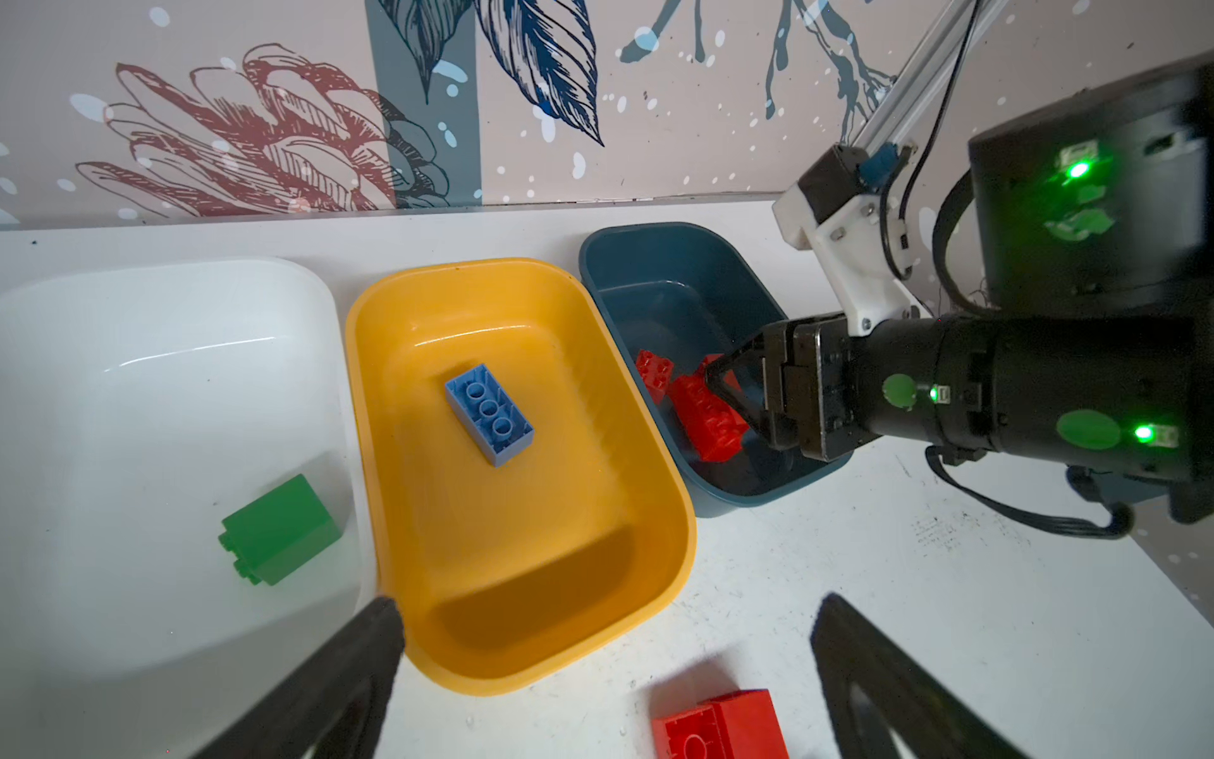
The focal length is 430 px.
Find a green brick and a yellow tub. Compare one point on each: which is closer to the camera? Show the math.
Green brick: at (280, 530), depth ≈ 21.9 cm
Yellow tub: at (537, 555), depth ≈ 27.4 cm
Compare the depths: 21.9 < 27.4
Closer: green brick
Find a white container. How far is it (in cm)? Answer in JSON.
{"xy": [174, 383], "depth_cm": 27.3}
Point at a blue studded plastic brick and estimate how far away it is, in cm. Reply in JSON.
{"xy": [499, 431], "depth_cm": 29.9}
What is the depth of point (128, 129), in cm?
32.1
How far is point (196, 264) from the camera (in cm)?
25.7
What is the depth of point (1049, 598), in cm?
36.2
